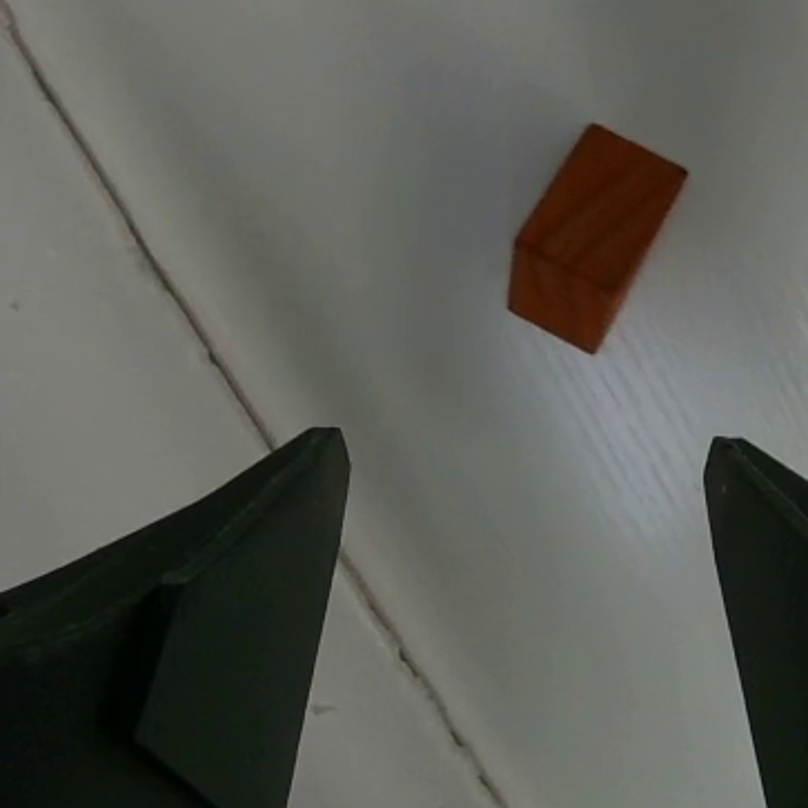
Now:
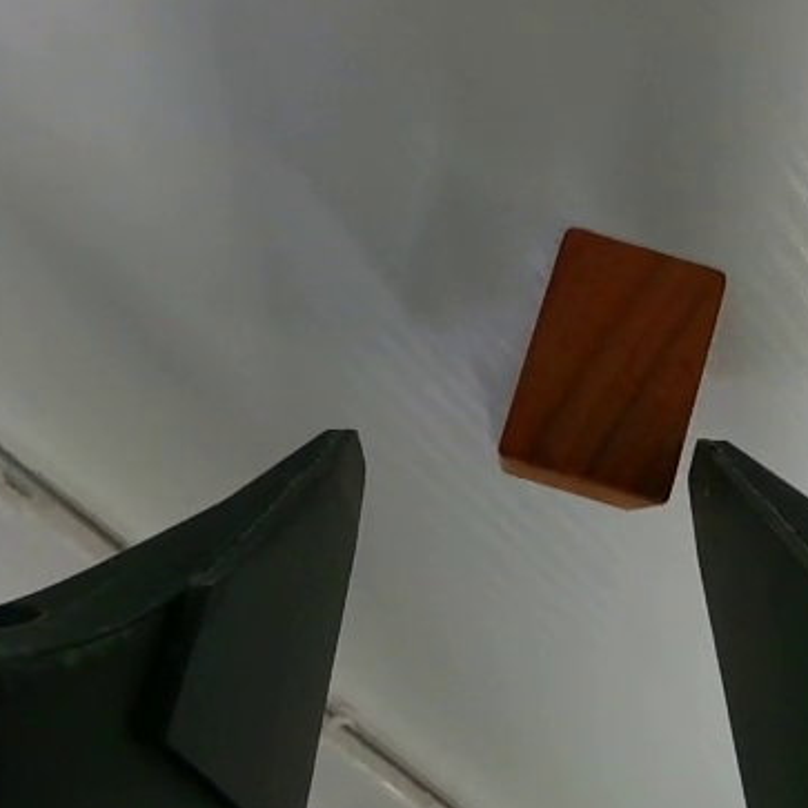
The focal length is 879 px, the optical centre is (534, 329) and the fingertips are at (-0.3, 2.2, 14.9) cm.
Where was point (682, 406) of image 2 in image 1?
[643, 238]
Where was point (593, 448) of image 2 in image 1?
[576, 252]
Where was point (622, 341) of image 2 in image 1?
[610, 195]
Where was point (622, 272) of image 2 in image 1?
[619, 156]
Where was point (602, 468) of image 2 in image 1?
[580, 266]
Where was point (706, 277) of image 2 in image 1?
[674, 170]
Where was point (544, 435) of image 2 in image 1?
[545, 238]
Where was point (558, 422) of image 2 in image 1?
[557, 233]
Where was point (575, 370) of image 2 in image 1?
[575, 206]
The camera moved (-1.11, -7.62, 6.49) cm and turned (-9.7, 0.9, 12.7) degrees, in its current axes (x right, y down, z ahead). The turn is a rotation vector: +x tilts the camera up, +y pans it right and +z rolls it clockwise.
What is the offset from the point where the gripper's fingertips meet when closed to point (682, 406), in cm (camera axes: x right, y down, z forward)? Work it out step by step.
Match in image 1: (643, 238)
Lens distortion: small
Corrected for the turn = (643, 238) rotated by (9.7, -0.9, -12.7) degrees = (592, 64)
Shift in y = 64 - 406 = -342 px
Pixels from centre = 64 - 329 = -265 px
Depth = (focal length * move down - pixels from centre * move ahead) / shift = (879 * (-7.62) - (-265) * 6.49) / (-342) = (-6697.98 - (-1719.85)) / (-342) = -4978.13 / (-342) = 14.6 cm
Right of the camera = (x - centre x) * depth / focal length = (682 - 534) * 14.6 / 879 = 2.5 cm
Down from the camera = (y - centre y) * depth / focal length = (406 - 329) * 14.6 / 879 = 1.3 cm
Offset = (right, down, depth) - fingertips = (2.5, 1.3, 14.6) - (-0.3, 2.2, 14.9) = (2.8, -0.9, -0.3) cm
Would the fingertips close on that exact spot? maybe
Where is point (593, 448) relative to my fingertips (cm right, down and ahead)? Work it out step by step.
Match in image 1: (576, 252)
Lens distortion: small
Corrected for the turn = (576, 252) rotated by (9.7, -0.9, -12.7) degrees = (528, 93)
Shift in y = 93 - 448 = -355 px
Pixels from centre = 93 - 329 = -236 px
Depth = (focal length * move down - pixels from centre * move ahead) / shift = (879 * (-7.62) - (-236) * 6.49) / (-355) = (-6697.98 - (-1531.64)) / (-355) = -5166.34 / (-355) = 14.6 cm
Right of the camera = (x - centre x) * depth / focal length = (593 - 534) * 14.6 / 879 = 1.0 cm
Down from the camera = (y - centre y) * depth / focal length = (448 - 329) * 14.6 / 879 = 2.0 cm
Offset = (right, down, depth) - fingertips = (1.0, 2.0, 14.6) - (-0.3, 2.2, 14.9) = (1.3, -0.2, -0.3) cm
Would the fingertips close on that exact spot? yes
